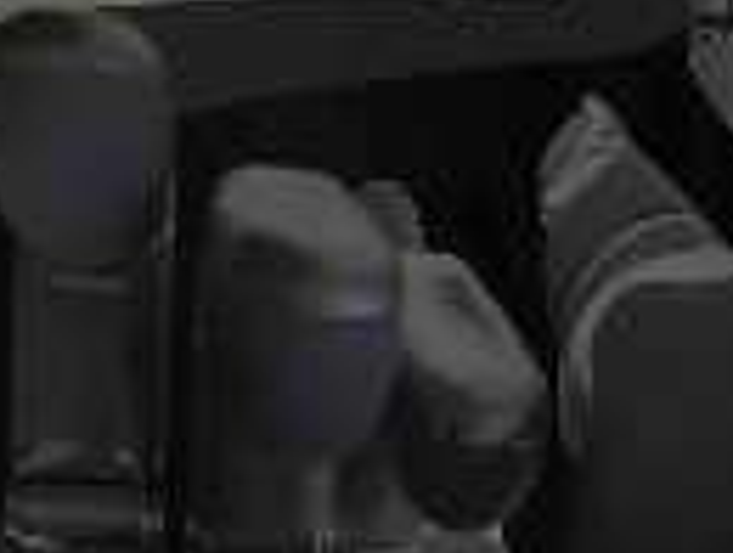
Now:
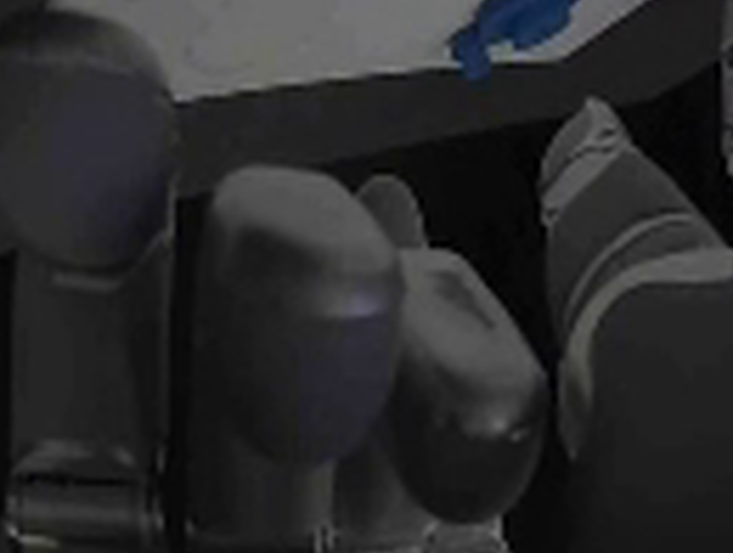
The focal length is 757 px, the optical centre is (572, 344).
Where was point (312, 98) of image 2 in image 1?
[289, 14]
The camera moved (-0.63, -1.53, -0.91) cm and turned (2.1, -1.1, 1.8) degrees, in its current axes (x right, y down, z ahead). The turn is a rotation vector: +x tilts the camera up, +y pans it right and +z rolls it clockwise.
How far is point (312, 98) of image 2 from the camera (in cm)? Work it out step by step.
In image 1: (289, 14)
Lens distortion: too large to triangulate
Depth by eye ~ 38.1 cm
